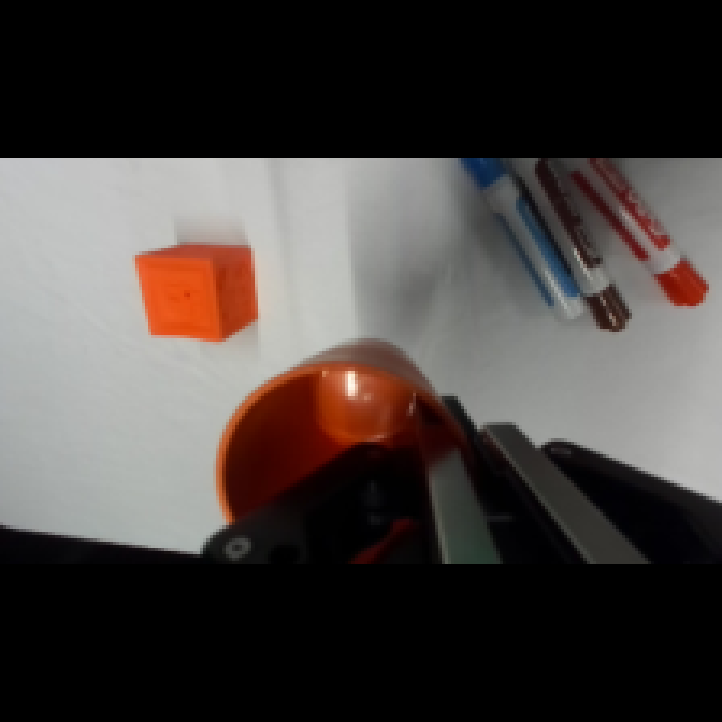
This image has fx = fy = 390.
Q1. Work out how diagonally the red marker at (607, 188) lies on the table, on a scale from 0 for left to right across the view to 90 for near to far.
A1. 44°

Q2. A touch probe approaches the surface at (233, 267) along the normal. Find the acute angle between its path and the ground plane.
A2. 1°

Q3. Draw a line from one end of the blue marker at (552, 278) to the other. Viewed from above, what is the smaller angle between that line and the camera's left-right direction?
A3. 54°

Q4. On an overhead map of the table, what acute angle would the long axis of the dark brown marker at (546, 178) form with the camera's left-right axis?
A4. 55°

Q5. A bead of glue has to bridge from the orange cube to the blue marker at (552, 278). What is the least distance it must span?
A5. 15.2 cm

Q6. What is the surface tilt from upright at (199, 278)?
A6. 86°

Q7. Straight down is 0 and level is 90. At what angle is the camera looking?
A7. 27°

